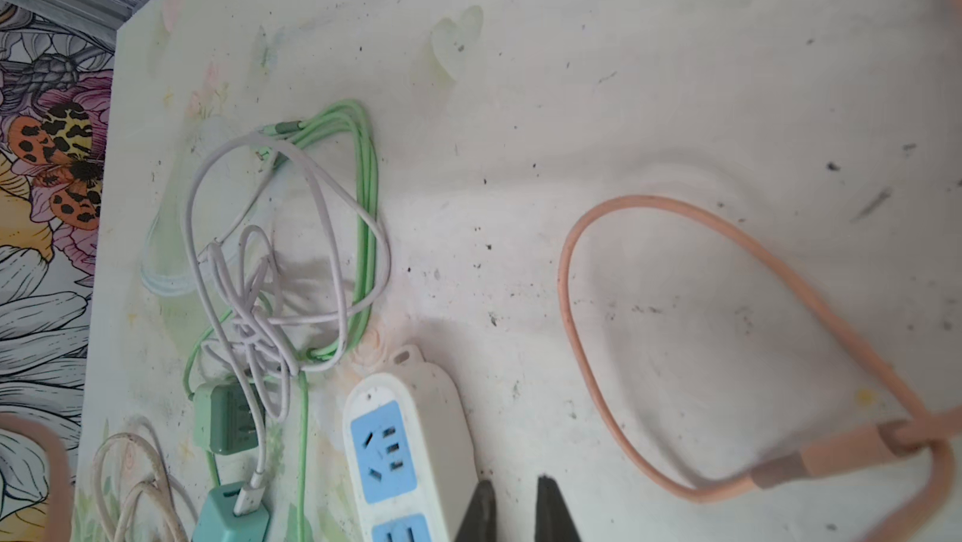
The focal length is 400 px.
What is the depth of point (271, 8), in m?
0.306
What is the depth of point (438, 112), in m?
0.205
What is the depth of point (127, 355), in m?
0.427
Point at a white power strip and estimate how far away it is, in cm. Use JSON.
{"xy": [408, 446], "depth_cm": 16.2}
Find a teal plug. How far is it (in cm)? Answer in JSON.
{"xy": [225, 538], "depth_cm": 24.1}
